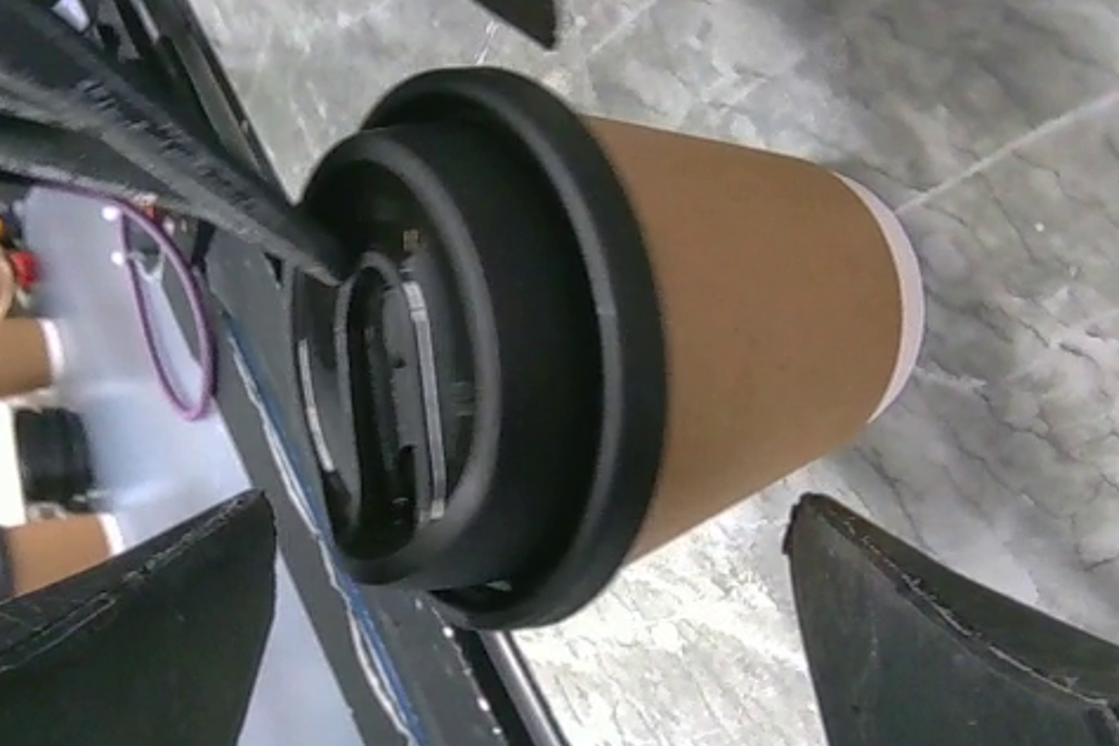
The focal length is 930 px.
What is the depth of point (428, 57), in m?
0.31
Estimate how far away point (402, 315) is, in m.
0.14
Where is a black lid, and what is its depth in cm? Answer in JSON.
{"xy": [485, 367], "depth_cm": 11.8}
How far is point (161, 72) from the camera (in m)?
0.51
